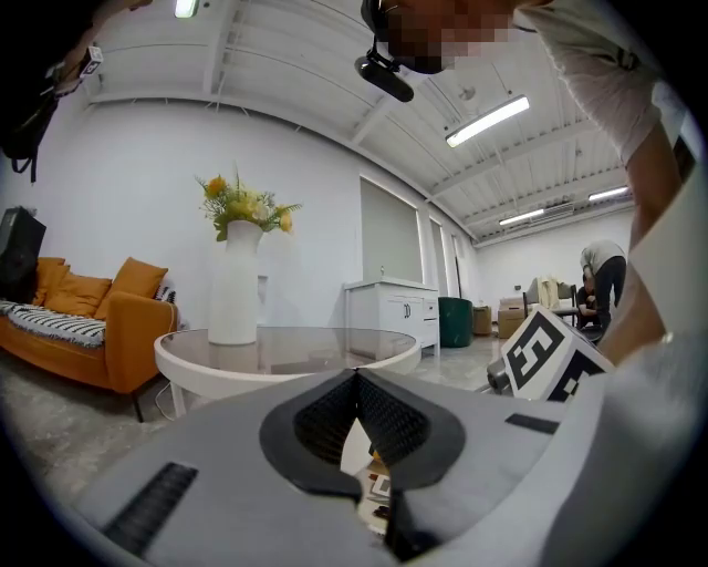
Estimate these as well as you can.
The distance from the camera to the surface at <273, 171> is 54.8 in.
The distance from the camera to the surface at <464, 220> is 151.4 in.
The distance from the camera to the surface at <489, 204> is 123.8 in.
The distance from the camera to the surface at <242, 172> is 47.6 in.
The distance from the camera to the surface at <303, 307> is 55.0 in.
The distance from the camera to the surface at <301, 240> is 58.3 in.
